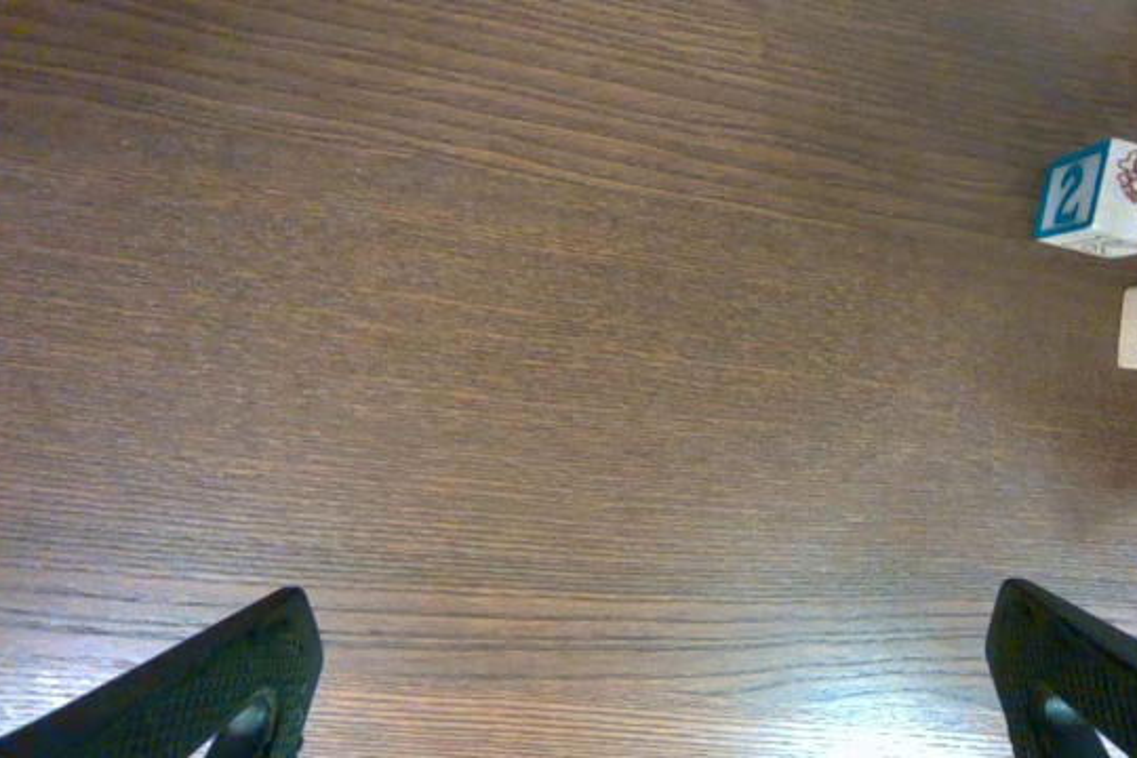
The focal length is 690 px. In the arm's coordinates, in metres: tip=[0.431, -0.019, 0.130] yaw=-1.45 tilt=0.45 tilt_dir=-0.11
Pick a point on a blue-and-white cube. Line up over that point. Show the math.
Blue-and-white cube: at (1116, 186)
Where the gripper would land: (609, 471)
Offset right in the picture ≈ 0.162 m
Offset up in the picture ≈ 0.096 m
Picture right, in the arm's axes = (cos(yaw), sin(yaw)) = (cos(-1.45), sin(-1.45)) = (0.121, -0.993)
Picture up, in the arm's axes = (-sin(yaw), cos(yaw)) = (0.993, 0.121)
Move = offset right × picture right + offset up × picture up = 0.162 × (0.121, -0.993) + 0.096 × (0.993, 0.121) = (0.115, -0.149) m
Target = tip + move = (0.431, -0.019) + (0.115, -0.149) = (0.546, -0.168) m
Distance to move = √(0.115² + (-0.149)²) = 0.188 m
Lined up already (within 0.02 m)? 0.188 ≥ 0.02, so no
